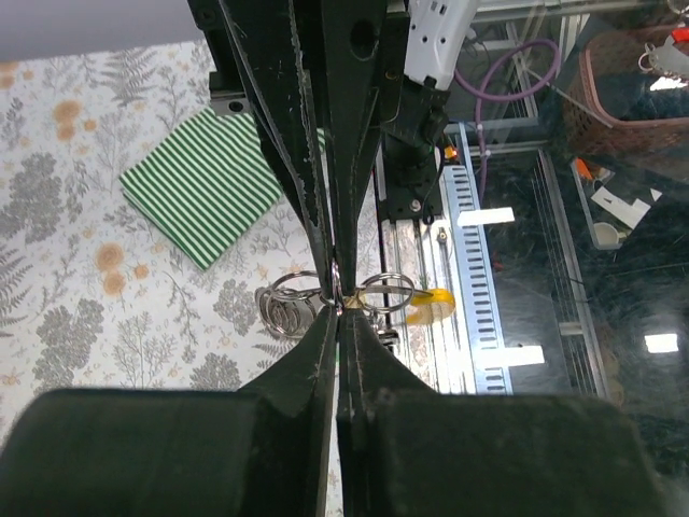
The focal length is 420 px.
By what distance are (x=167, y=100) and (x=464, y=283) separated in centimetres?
52.8

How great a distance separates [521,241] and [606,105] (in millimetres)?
254

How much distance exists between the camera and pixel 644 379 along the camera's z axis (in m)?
0.46

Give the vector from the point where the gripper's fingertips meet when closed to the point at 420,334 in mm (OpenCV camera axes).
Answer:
(91, 65, 349)

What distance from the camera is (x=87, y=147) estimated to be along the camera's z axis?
24.92 inches

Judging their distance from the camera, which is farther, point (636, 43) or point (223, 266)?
point (636, 43)

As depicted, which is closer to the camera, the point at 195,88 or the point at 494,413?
the point at 494,413

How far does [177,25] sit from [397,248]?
21.62 inches

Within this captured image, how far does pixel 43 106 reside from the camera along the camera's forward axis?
2.194 feet

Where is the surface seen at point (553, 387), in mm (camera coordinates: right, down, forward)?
(232, 138, 465)

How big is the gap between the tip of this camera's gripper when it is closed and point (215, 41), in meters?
0.11

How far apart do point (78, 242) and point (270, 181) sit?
283 millimetres

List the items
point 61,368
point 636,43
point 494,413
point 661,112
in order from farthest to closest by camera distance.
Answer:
point 636,43 → point 661,112 → point 61,368 → point 494,413

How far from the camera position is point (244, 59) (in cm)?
11.6

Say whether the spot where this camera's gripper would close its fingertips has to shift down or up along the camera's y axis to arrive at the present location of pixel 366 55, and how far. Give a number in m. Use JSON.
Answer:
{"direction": "up", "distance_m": 0.078}

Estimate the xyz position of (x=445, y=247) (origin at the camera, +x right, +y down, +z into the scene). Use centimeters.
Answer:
(12.5, -2.2, 53.3)

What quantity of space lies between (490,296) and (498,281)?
2.3cm

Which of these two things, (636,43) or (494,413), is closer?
(494,413)

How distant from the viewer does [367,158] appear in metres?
0.17

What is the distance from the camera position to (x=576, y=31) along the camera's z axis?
637 millimetres

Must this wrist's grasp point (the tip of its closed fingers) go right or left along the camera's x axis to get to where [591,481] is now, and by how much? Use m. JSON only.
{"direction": "right", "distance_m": 0.021}

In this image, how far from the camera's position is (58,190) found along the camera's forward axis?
0.61 m

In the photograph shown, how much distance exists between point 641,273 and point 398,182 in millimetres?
316

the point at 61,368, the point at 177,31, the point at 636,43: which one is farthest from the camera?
the point at 177,31

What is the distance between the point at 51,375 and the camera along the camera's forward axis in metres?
0.52

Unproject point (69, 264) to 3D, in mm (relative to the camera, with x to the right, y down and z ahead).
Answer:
(-380, 0, 567)

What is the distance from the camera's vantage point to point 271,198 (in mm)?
567
